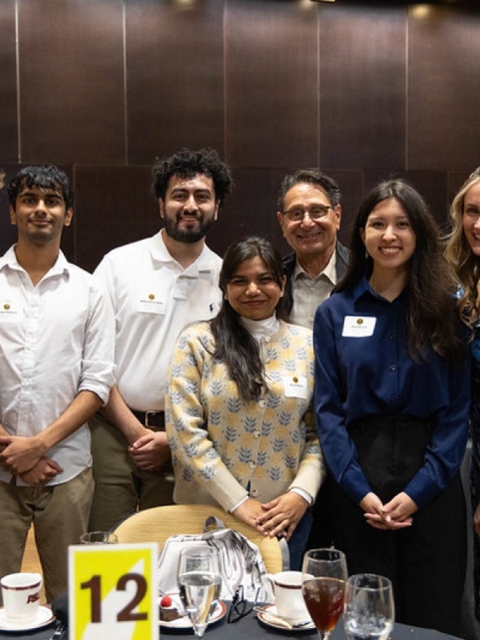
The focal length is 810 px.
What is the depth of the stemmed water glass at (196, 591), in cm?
146.6
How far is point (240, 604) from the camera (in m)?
1.72
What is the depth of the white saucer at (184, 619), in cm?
163.7
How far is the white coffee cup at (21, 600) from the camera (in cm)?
162.5
